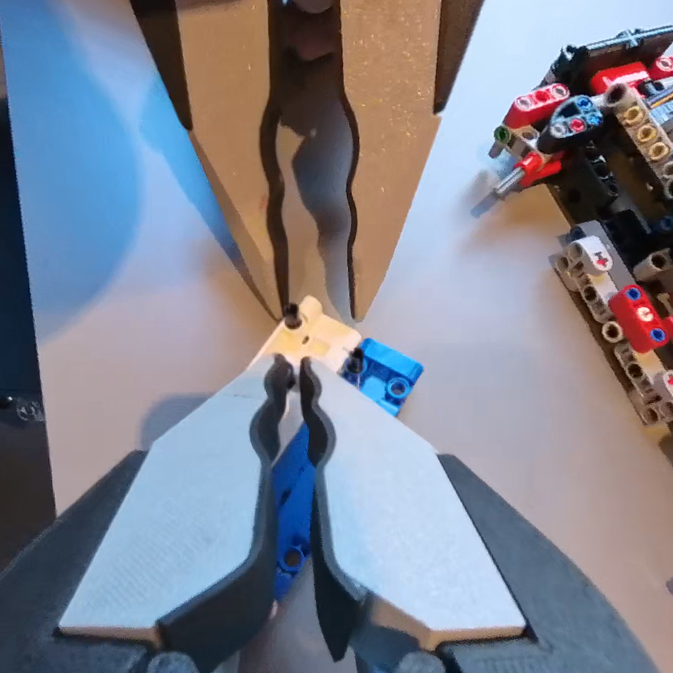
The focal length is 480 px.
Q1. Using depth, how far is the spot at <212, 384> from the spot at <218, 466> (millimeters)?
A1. 80 mm

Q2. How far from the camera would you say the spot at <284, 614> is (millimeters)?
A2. 136 mm

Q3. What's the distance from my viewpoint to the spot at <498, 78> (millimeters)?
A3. 244 mm

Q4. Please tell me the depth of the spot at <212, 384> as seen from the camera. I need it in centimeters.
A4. 16.4 cm

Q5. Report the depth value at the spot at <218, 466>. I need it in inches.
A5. 3.4 in

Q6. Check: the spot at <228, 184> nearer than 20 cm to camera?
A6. yes

